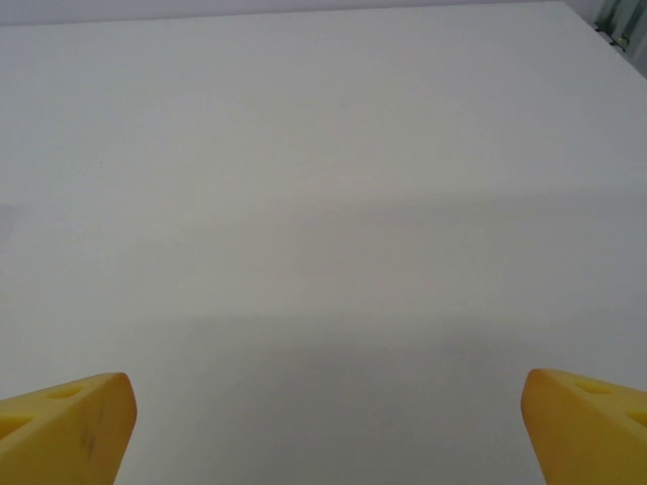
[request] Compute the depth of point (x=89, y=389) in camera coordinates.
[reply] 8.1 centimeters.
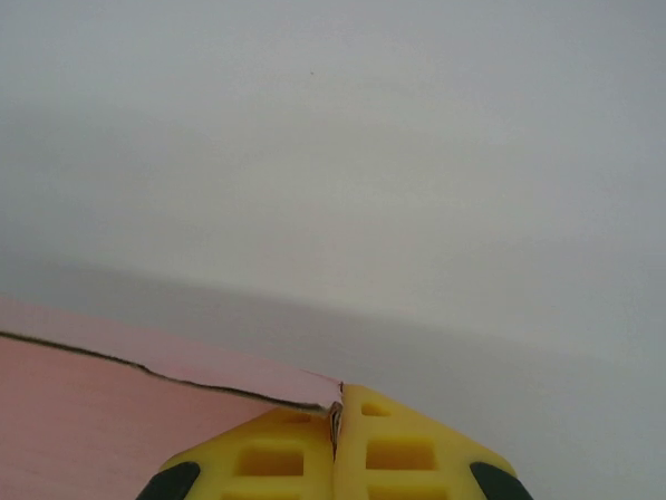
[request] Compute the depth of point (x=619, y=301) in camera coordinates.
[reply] 22.6 centimeters.
